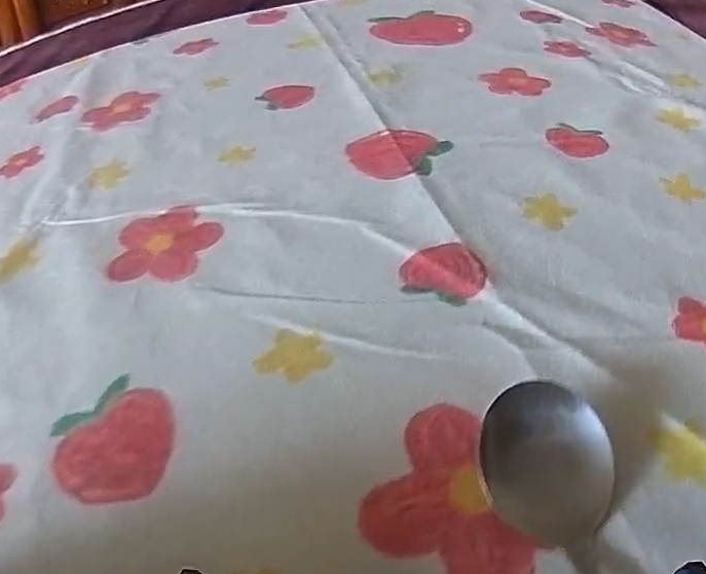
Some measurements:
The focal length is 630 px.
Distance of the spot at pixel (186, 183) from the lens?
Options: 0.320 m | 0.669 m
0.320 m
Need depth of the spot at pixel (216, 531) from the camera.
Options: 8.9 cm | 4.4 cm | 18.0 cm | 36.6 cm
18.0 cm
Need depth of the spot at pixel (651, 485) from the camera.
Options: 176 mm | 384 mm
176 mm
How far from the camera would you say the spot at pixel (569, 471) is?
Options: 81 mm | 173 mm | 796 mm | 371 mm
173 mm
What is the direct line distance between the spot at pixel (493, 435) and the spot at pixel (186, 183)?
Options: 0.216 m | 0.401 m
0.216 m
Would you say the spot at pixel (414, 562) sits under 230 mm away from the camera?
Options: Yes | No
Yes
